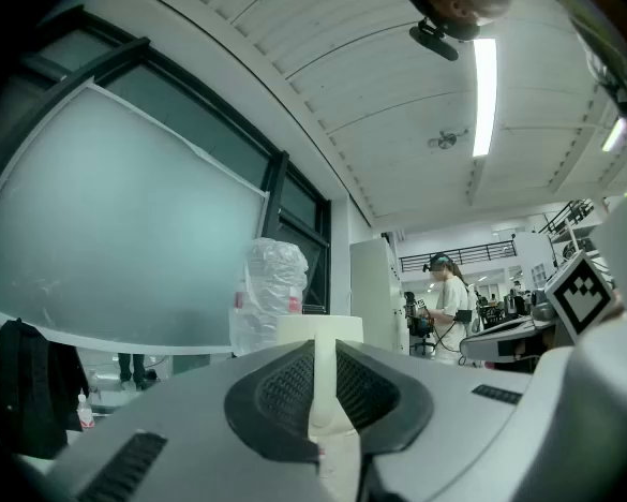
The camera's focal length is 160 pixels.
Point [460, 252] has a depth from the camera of 5.7 metres.
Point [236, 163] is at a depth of 1.2 metres.
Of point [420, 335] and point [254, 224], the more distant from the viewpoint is point [420, 335].
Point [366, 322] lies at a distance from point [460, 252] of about 7.5 metres.
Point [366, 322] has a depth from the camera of 1.5 metres.
